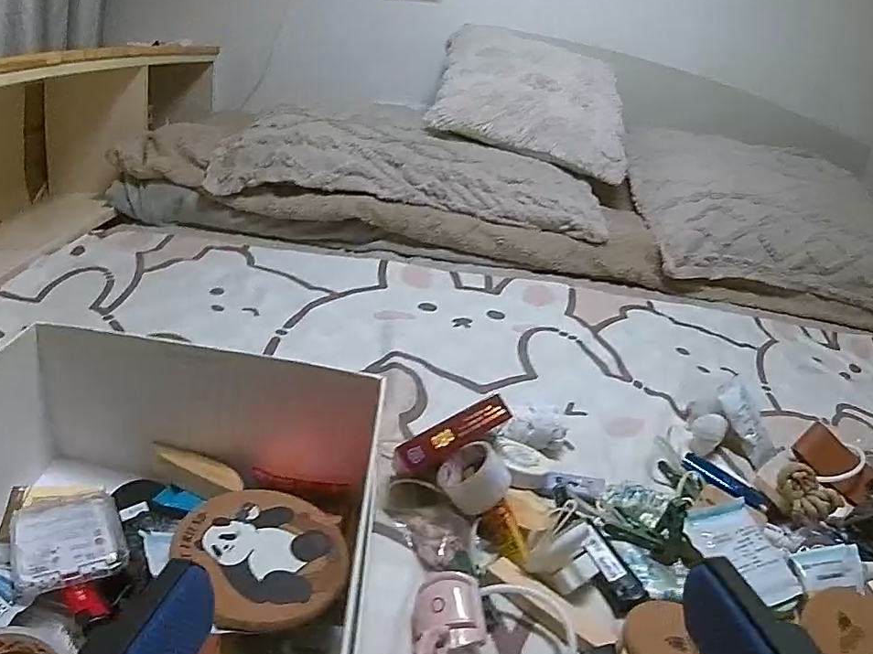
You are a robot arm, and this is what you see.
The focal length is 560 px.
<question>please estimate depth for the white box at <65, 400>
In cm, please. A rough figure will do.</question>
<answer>35 cm</answer>
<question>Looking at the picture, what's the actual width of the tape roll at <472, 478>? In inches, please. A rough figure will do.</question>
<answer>2 in</answer>
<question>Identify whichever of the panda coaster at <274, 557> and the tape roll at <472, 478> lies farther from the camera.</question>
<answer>The tape roll</answer>
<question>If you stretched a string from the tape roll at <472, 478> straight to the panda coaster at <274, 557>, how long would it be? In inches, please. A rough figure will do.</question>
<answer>6 in</answer>
